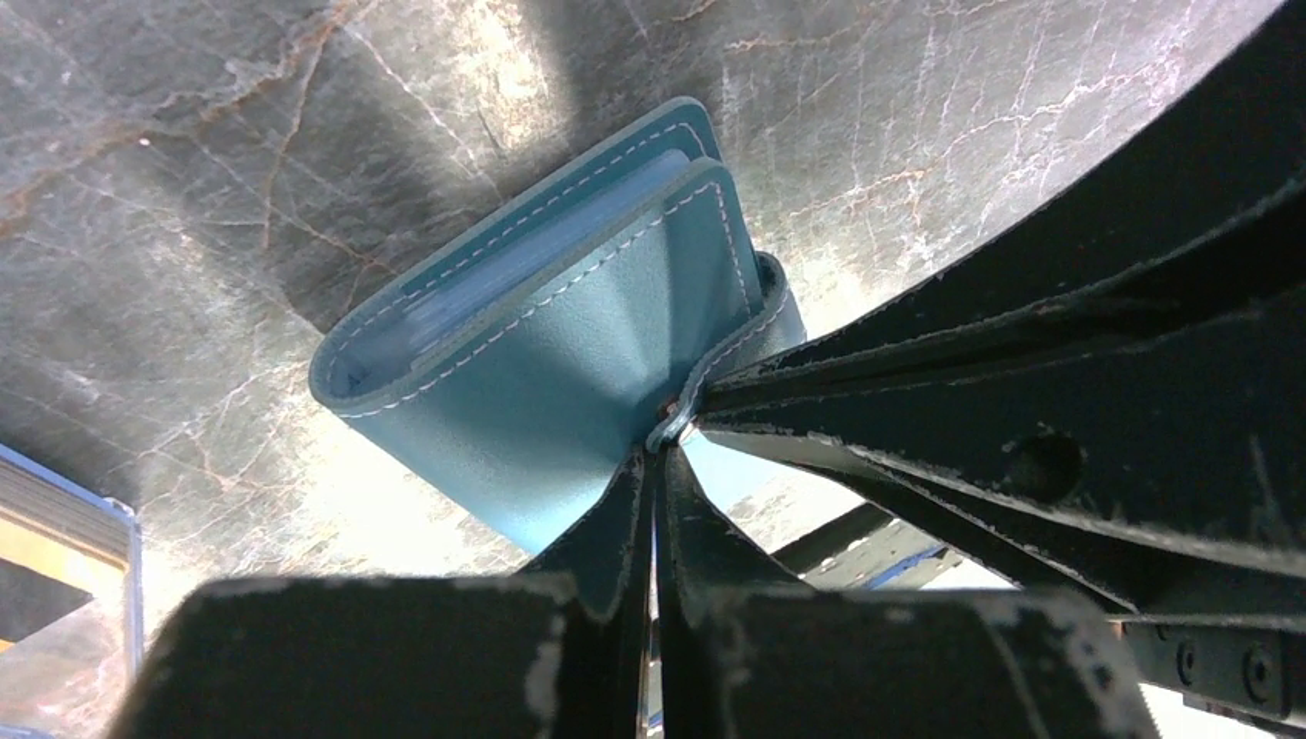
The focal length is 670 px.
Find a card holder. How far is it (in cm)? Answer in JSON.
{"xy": [519, 357], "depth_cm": 11.3}
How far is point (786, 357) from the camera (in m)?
0.119
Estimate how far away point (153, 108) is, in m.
0.079
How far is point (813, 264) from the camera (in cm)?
15.9
